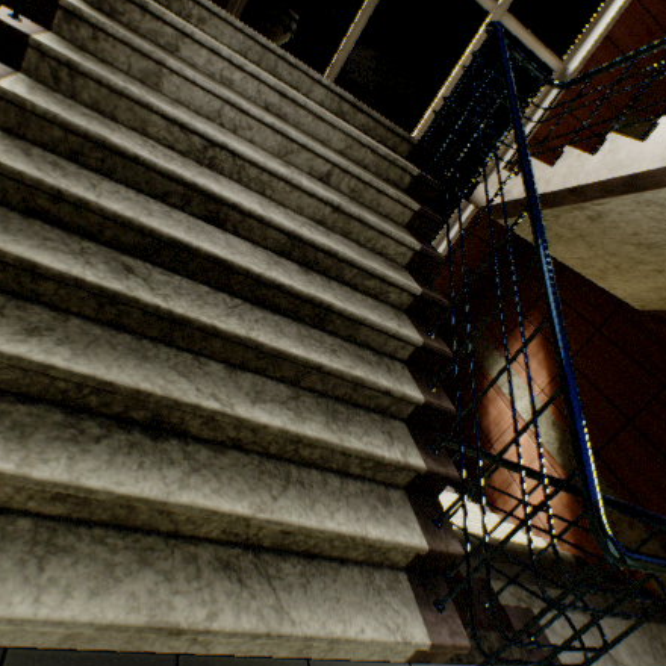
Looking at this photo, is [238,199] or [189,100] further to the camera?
[189,100]

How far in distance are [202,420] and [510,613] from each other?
2.03m

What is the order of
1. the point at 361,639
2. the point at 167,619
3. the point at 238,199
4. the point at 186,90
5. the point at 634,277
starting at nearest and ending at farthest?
1. the point at 167,619
2. the point at 361,639
3. the point at 238,199
4. the point at 186,90
5. the point at 634,277

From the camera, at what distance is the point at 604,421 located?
5.34 meters

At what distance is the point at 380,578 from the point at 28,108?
2.44 metres

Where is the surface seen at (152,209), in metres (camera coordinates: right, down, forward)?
(-0.81, -0.56, 2.13)

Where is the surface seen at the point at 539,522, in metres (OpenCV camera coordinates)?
(2.32, 2.10, 5.65)

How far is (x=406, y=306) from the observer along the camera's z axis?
293 centimetres

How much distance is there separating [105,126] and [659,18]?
6.96 m

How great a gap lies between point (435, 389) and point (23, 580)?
1941 mm

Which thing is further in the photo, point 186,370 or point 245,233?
point 245,233

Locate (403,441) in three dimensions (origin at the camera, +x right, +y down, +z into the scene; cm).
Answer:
(35, 52, 246)

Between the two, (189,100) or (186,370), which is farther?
(189,100)

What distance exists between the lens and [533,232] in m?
2.39

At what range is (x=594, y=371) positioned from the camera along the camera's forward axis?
5606 millimetres

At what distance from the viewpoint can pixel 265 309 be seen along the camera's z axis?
2366 mm

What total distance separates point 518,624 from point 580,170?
2.77 m

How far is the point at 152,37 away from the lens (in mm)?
2557

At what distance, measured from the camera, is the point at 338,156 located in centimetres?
296

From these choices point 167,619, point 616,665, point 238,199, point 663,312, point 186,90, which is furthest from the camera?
point 663,312

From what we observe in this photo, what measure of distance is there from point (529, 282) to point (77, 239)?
619 cm

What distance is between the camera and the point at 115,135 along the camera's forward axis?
2.10 m

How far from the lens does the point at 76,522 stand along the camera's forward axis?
64.9 inches
